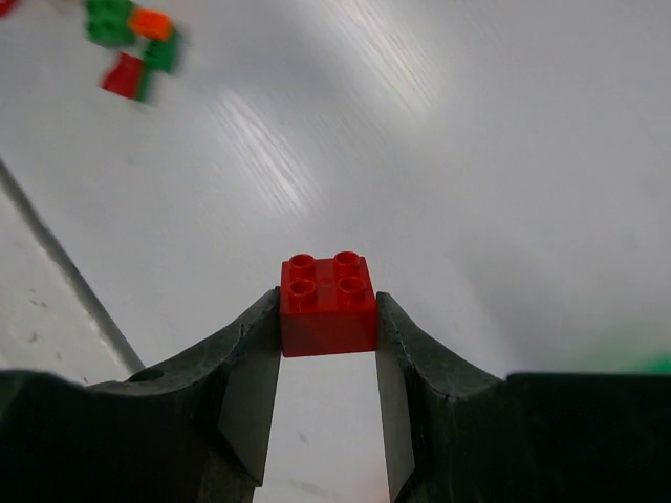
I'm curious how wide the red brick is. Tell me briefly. From the image, the width of the red brick is estimated at 30 mm.
